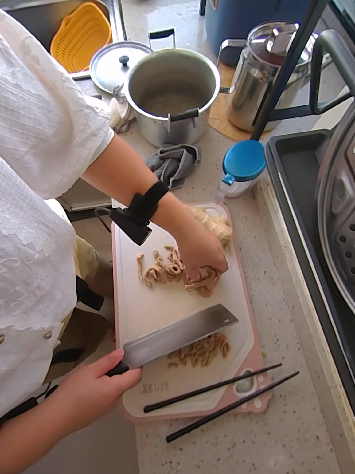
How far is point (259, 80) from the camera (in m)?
0.445
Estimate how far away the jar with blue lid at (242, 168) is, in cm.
47.3
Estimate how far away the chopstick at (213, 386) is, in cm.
38.4
